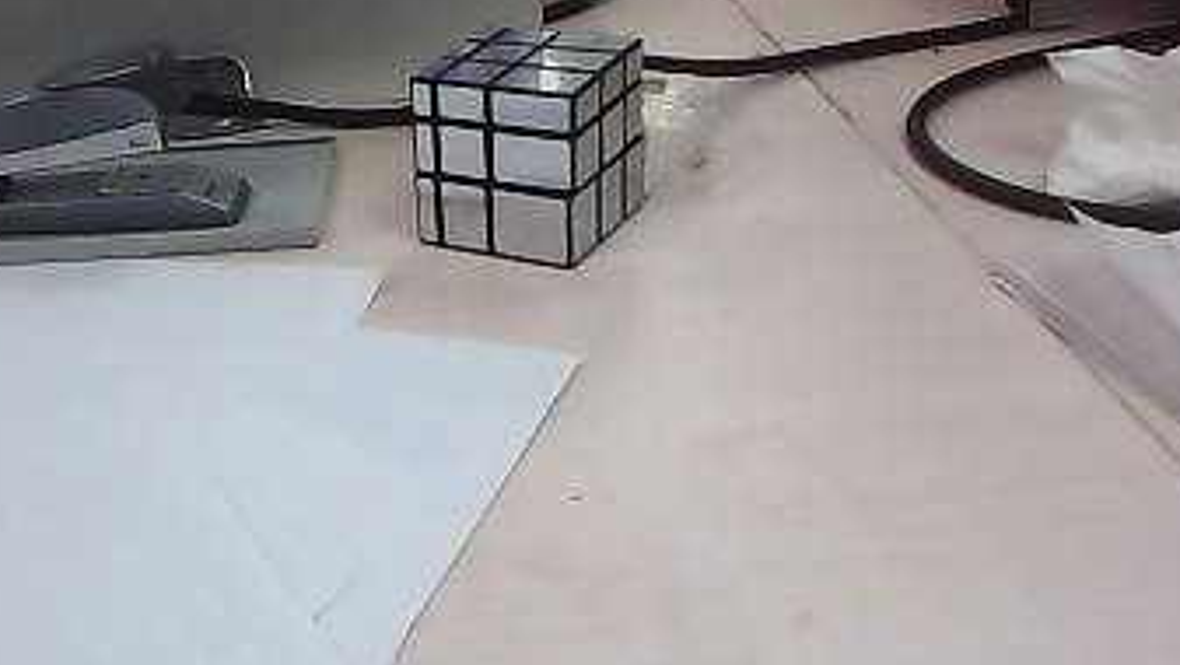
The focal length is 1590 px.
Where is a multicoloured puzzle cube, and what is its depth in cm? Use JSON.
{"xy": [526, 117], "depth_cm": 48.2}
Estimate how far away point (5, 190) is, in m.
0.549
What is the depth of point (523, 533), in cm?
38.2
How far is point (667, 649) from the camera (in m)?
0.341
